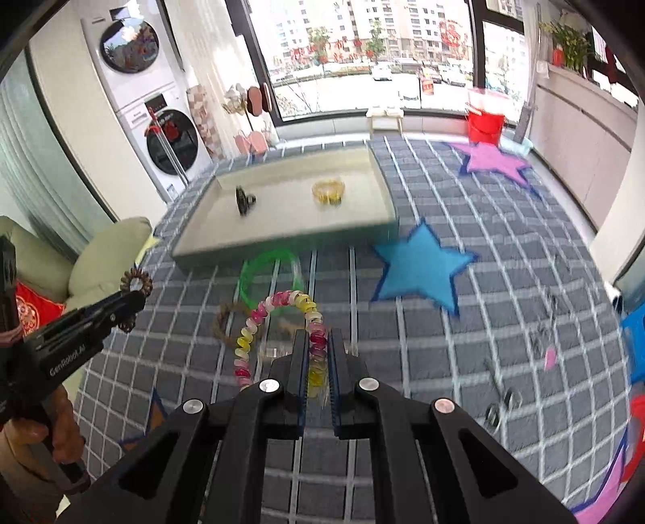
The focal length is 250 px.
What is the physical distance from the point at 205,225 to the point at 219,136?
1.793 meters

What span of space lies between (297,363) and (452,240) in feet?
0.813

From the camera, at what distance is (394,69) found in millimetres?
1351

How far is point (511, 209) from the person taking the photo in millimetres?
265

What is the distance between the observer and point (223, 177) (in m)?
0.418

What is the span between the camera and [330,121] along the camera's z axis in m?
1.755

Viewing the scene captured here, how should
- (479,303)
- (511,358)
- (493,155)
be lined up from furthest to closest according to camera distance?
1. (493,155)
2. (479,303)
3. (511,358)

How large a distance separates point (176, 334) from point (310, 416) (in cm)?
18.1

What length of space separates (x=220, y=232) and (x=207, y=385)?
0.224m

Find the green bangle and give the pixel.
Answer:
[250,278]

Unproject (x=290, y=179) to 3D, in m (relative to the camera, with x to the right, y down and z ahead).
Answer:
(-0.043, -0.160, 0.395)

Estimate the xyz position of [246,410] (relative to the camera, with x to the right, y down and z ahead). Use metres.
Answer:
(-0.020, 0.039, 0.062)

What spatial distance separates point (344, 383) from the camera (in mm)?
74

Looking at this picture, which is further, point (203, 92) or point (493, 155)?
point (203, 92)

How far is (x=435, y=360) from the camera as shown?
18.4cm

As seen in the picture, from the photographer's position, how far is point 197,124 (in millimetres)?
1489

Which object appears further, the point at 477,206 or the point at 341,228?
the point at 477,206

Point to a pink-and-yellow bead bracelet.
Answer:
(278, 323)

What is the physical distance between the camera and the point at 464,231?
26.1cm
